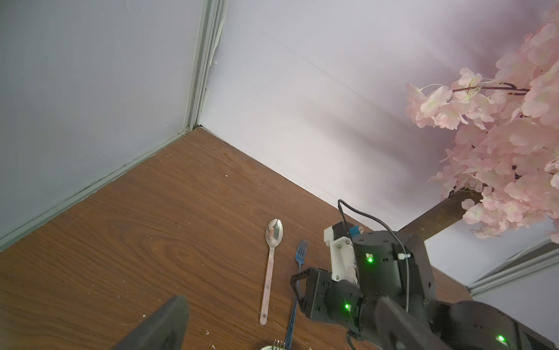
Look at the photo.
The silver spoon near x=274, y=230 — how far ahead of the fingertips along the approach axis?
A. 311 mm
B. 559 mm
A

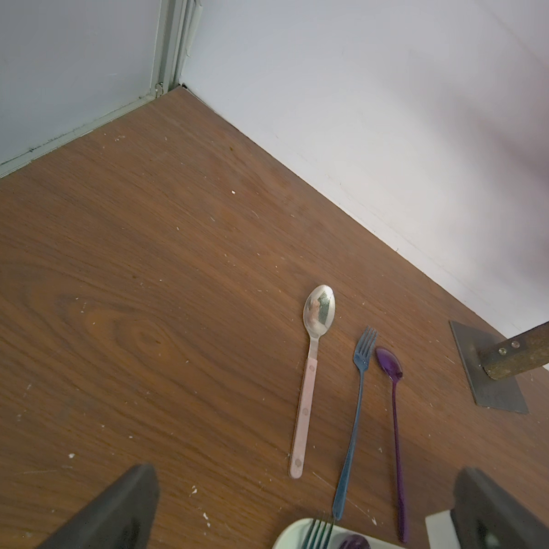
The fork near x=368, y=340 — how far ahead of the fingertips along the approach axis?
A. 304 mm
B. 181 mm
A

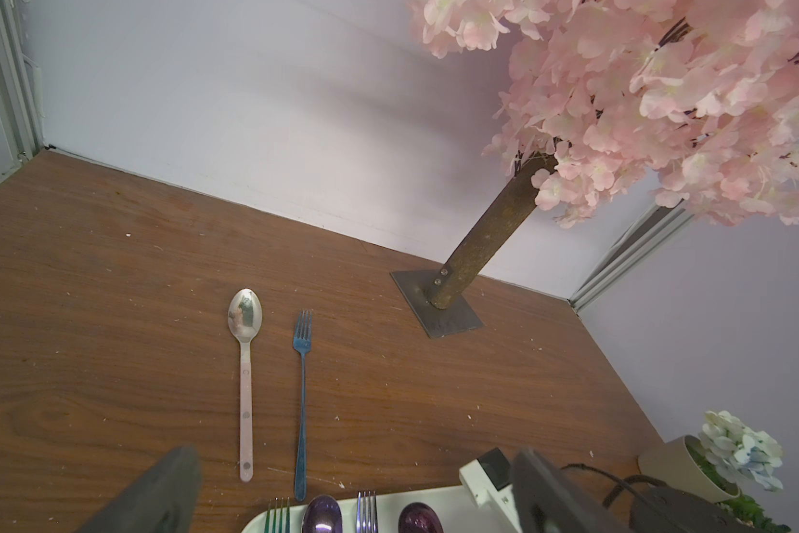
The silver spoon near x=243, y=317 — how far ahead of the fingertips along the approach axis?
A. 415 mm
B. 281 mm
B

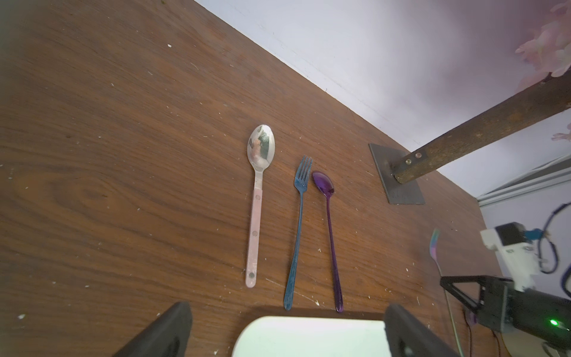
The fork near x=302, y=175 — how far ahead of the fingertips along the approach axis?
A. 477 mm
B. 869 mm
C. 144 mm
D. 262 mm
D

